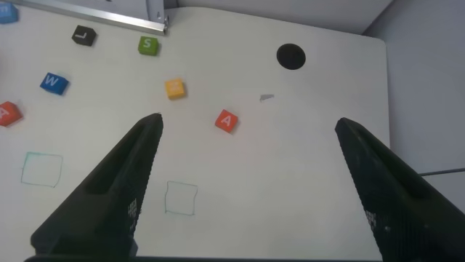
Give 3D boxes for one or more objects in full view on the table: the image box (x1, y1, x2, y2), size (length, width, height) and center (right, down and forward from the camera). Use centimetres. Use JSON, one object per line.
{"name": "blue letter cube", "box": [40, 73, 68, 95], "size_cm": [3.4, 3.1, 1.7], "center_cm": [-30.7, -7.9, 40.5]}
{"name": "black letter cube", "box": [72, 25, 97, 47], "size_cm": [3.2, 3.1, 1.8], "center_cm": [-27.2, -17.4, 43.4]}

